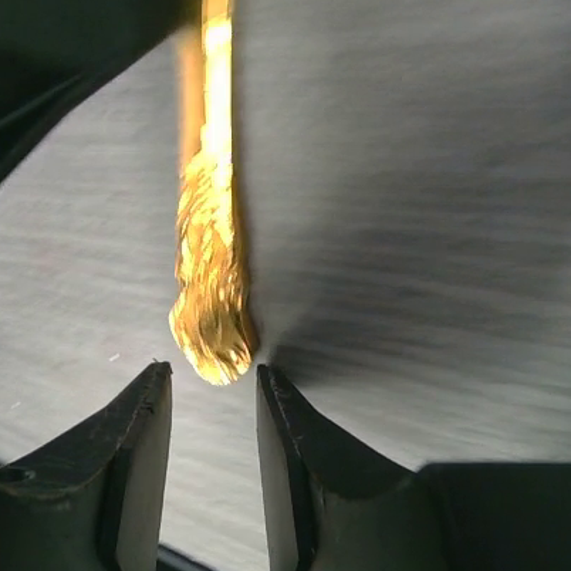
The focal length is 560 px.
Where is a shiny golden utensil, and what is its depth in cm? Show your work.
Location: (212, 325)
Endpoints: (193, 19), (216, 384)
Size in pixels = √((216 - 193)² + (384 - 19)²) = 366 px
True size ≈ 8.8 cm
Depth = focal length × true size / size in pixels = 560 × 8.8 / 366 = 13.5 cm
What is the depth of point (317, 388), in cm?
14.5
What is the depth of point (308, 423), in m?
0.100
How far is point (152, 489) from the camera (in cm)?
10.9
